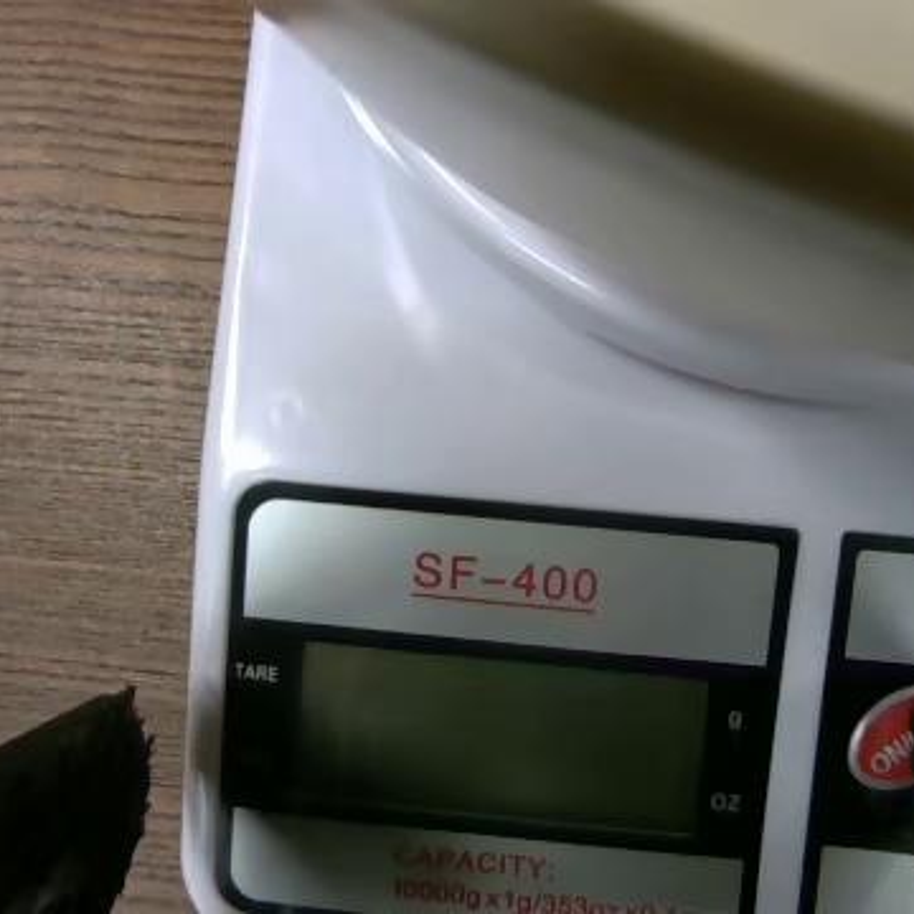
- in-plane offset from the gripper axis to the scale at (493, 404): left 0.6 cm and up 3.4 cm
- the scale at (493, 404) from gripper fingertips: 4.1 cm
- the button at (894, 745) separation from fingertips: 4.3 cm
